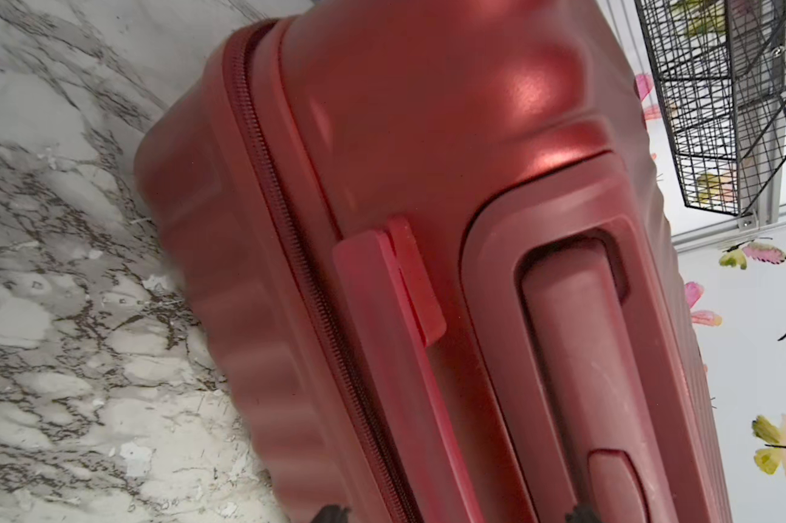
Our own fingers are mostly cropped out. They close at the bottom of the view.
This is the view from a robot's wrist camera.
Question: which direction should the robot hand go, and how much, to face the zippers at [298, 249] straight on
I need it in mm. Return JSON. Use signs: + is left and up.
Answer: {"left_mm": 55, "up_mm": 34}

Question: Report the distance the zippers at [298, 249] lies ahead of the fingertips along the gripper's heading. I need it in mm. Return JSON.
Answer: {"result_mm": 76}

